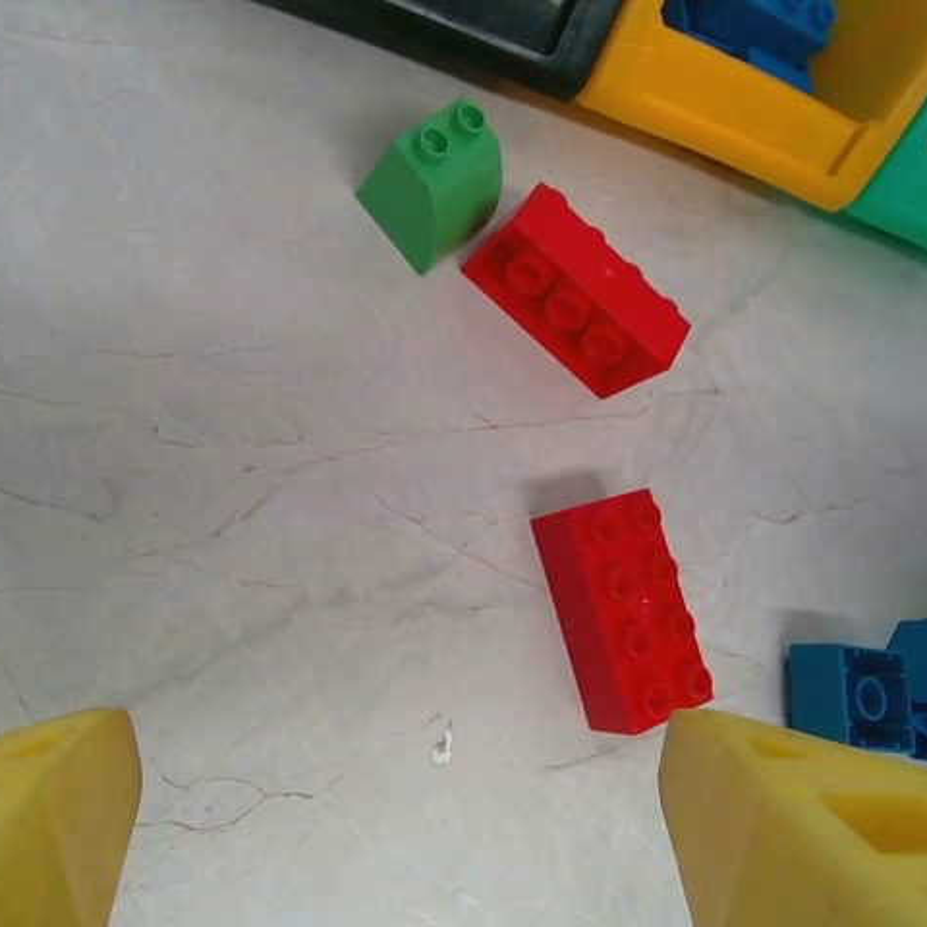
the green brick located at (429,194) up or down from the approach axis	Up.
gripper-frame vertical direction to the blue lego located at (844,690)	Down.
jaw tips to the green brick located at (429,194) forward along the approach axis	0.15 meters.
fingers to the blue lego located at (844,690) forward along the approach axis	0.11 meters.
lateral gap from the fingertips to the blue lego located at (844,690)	0.14 meters to the right.
